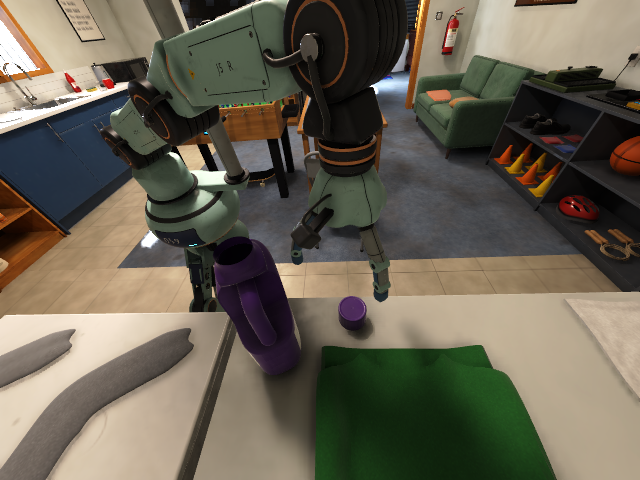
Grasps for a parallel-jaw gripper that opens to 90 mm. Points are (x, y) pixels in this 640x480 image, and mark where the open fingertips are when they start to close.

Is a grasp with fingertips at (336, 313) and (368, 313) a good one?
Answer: Yes

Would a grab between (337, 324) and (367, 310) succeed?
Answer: Yes

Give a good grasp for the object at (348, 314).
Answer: [[334, 314], [370, 317]]

